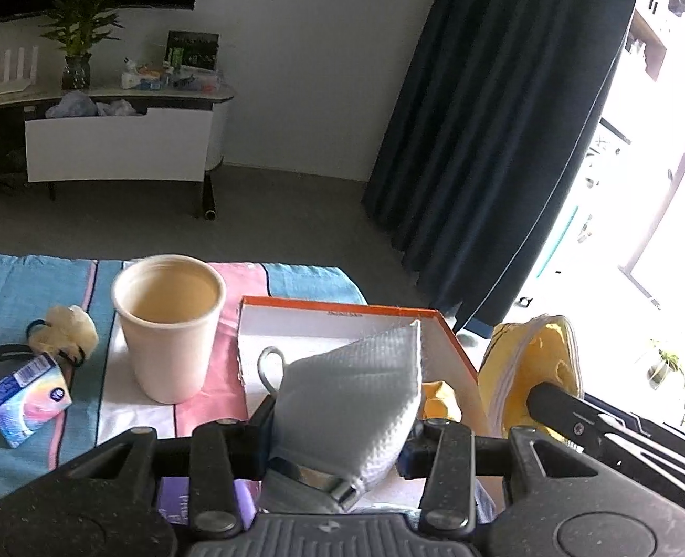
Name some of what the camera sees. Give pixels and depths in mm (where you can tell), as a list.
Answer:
- cream mug (169, 324)
- folded white face mask (360, 382): 110 mm
- dark curtain (492, 140): 976 mm
- orange-rimmed white box (334, 307): 385 mm
- cream plush hair tie (64, 329)
- tissue pack (27, 400): 201 mm

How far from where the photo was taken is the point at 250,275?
1.494ft

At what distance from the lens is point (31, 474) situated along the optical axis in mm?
189

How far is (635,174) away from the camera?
1581mm

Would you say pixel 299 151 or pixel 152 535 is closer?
pixel 152 535

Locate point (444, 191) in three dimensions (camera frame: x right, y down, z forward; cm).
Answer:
(31.5, -27.3, 116.5)

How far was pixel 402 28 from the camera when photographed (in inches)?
52.53

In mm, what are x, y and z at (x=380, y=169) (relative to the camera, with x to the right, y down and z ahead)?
(155, -442, 1541)

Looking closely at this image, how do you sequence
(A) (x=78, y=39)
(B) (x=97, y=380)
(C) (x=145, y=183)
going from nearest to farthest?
(B) (x=97, y=380)
(A) (x=78, y=39)
(C) (x=145, y=183)

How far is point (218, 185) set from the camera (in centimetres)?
146.7

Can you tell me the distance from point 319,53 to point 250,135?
16.80 inches

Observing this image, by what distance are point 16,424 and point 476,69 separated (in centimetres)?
130.9

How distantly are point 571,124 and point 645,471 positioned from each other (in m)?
0.907

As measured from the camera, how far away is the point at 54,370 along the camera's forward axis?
22.4 centimetres

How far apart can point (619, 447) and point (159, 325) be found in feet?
0.813

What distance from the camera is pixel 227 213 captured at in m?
1.338

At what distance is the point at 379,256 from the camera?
1.380m
